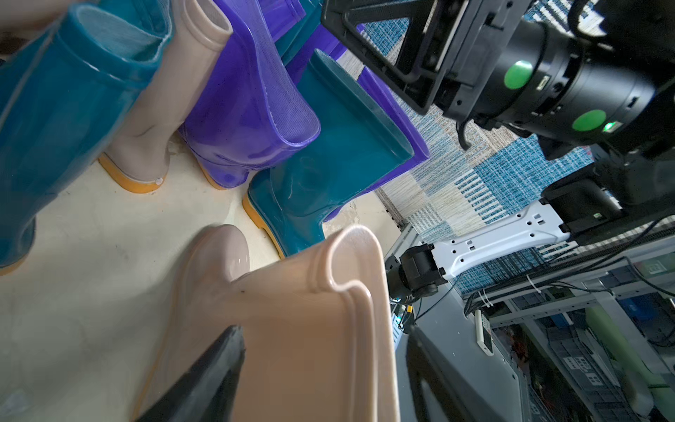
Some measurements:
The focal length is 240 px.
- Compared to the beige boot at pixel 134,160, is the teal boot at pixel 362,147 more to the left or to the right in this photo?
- right
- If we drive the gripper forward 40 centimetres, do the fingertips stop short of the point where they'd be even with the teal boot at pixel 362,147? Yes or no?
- no
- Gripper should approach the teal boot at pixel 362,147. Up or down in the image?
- up
